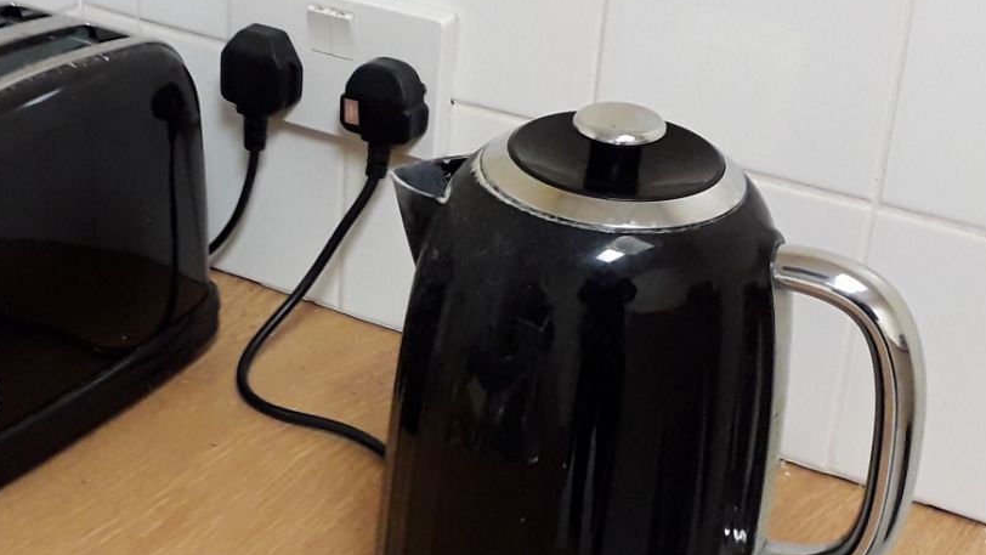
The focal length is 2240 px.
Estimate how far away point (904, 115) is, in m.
0.978
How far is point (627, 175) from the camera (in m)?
0.820
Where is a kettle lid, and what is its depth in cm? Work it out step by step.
Pixel: (616, 170)
Edges: (485, 153), (746, 183)
Size in the image = √((746 − 485)² + (183 − 153)²) = 263 px
Physical size ≈ 9.7 cm
Depth = focal length × physical size ÷ size in the image = 2240 × 9.7 ÷ 263 = 82.6 cm
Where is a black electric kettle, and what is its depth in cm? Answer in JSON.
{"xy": [601, 436], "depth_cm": 82.0}
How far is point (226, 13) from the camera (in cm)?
117.2
